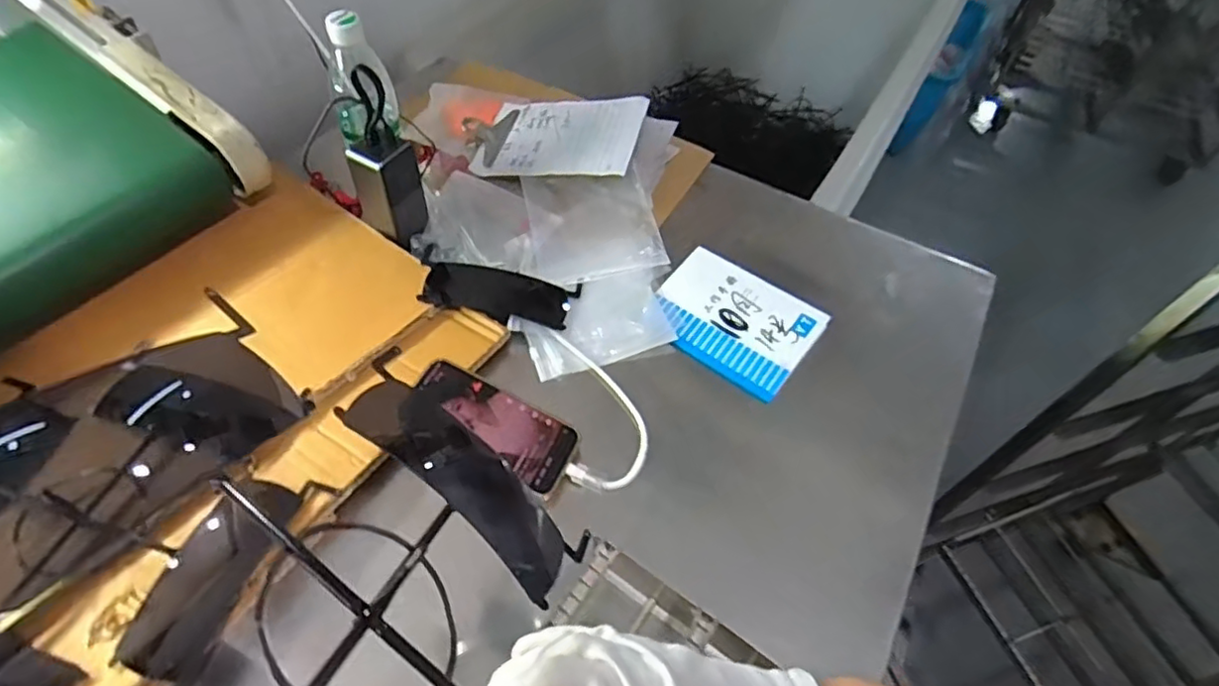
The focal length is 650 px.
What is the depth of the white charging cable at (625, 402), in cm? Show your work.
Endpoints: (559, 332), (575, 484)
Actual size ≈ 15.0 cm
Size in pixels = √((575 - 559)² + (484 - 332)²) = 153 px
Depth = focal length × actual size / size in pixels = 650 × 15.0 / 153 = 63.7 cm
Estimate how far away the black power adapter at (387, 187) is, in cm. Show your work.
Endpoints: (379, 141), (407, 248)
Actual size ≈ 12.1 cm
Size in pixels = √((407 - 379)² + (248 - 141)²) = 111 px
Depth = focal length × actual size / size in pixels = 650 × 12.1 / 111 = 70.9 cm
